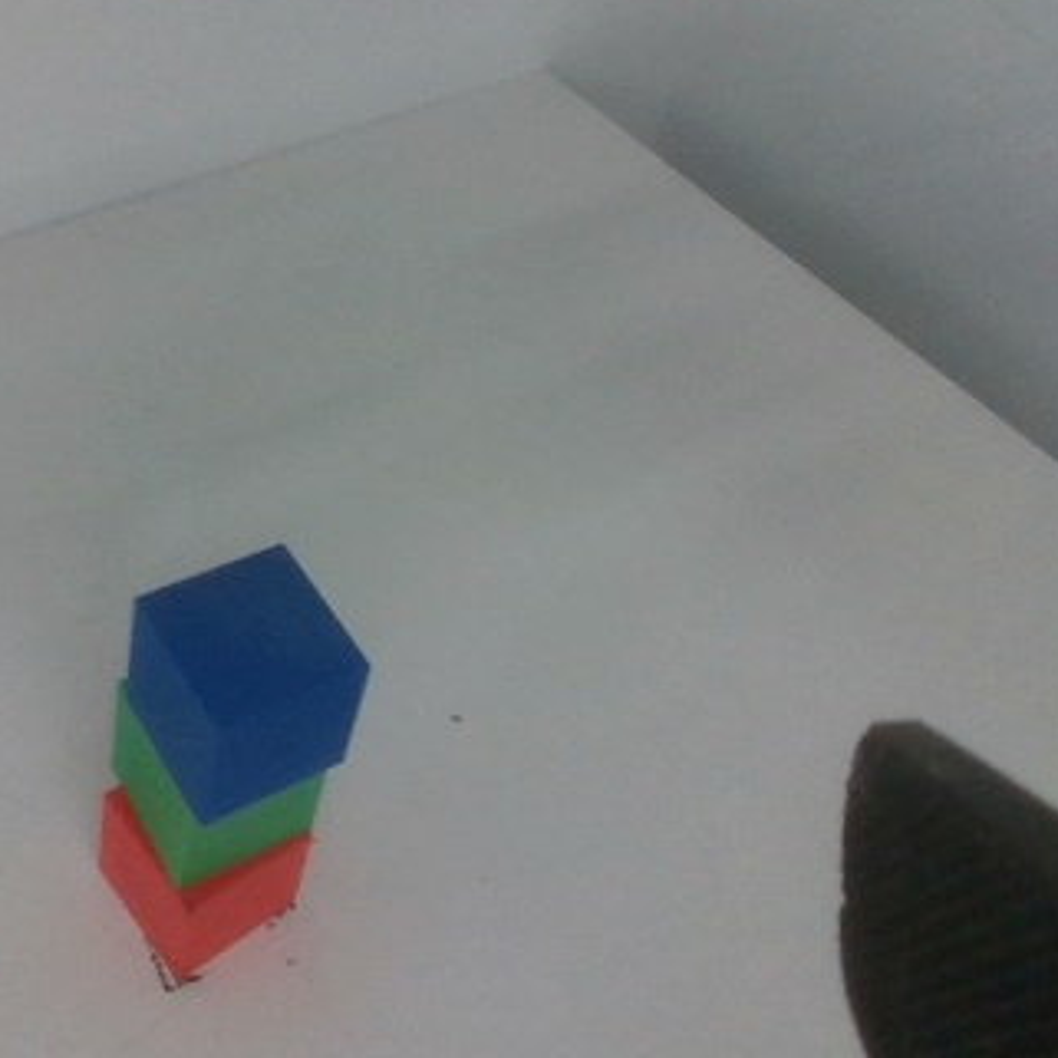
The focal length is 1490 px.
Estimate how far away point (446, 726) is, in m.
0.581
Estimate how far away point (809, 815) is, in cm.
57.4
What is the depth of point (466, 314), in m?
0.742
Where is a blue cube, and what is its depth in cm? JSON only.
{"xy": [248, 667], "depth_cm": 40.9}
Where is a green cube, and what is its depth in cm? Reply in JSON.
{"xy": [196, 845], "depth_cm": 43.8}
